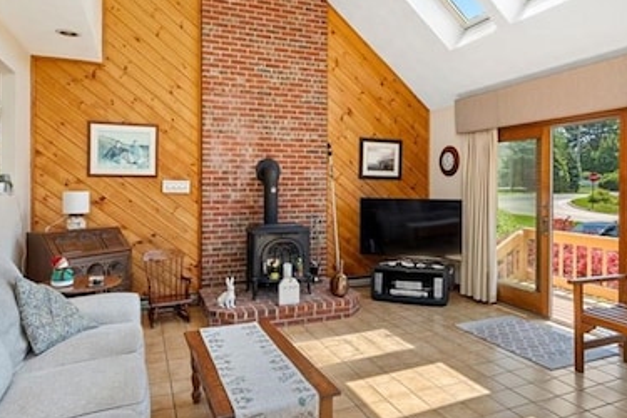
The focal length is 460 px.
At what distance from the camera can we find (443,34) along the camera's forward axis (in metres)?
4.60

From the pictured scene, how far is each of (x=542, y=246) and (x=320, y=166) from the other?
2.54m

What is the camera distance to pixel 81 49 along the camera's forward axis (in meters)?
4.15

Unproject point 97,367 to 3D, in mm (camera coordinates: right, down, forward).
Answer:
(-1008, 739, 2255)

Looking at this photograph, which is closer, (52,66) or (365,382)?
(365,382)

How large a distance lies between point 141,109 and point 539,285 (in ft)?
14.4

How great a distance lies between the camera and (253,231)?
4.67 m

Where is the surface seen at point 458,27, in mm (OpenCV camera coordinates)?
(1497, -1861, 4595)

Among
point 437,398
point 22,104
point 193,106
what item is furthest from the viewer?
point 193,106

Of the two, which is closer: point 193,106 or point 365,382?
point 365,382

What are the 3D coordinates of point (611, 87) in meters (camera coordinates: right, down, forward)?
(2.38, -0.97, 3.54)

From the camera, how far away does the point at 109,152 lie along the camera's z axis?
4.70 metres

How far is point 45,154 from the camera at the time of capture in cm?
454

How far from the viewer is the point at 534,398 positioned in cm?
283

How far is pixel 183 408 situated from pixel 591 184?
12.4 feet

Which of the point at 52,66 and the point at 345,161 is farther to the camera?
the point at 345,161

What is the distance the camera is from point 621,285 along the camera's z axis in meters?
3.50

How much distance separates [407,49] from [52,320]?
4274 mm

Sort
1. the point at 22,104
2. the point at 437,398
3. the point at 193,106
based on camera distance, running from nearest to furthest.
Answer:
1. the point at 437,398
2. the point at 22,104
3. the point at 193,106

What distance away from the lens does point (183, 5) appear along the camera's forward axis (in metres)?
4.87

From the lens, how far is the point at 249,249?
4687mm

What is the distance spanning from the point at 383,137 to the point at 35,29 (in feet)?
12.2

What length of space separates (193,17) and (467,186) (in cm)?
351
